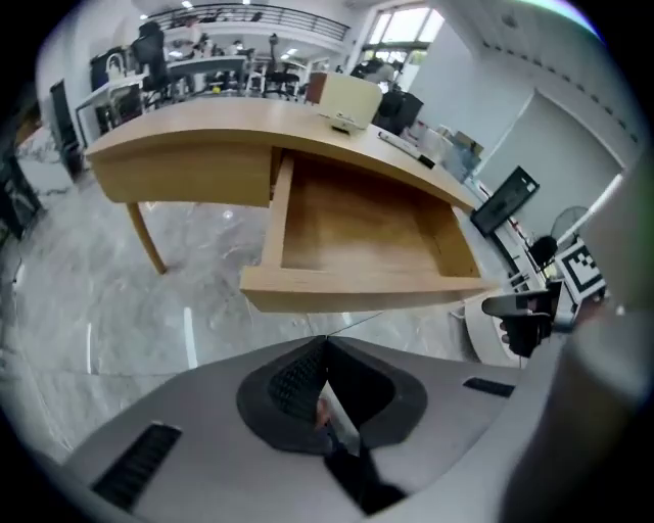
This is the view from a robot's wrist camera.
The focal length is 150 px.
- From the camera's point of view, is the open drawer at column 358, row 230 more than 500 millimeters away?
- nope
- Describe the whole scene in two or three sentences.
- A light wooden desk with a curved top stands on a shiny grey floor, with one of its drawers pulled open and empty. Behind it is a bright indoor workspace with white walls, large windows, a railing, and other desks and chairs. Some equipment with a black-and-white square marker is visible on the right.
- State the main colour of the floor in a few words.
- Light grey
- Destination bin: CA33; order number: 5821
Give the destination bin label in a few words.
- CA33
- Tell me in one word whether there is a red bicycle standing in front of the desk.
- No
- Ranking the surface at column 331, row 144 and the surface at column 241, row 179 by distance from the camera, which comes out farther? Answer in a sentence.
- The surface at column 241, row 179 is further away.
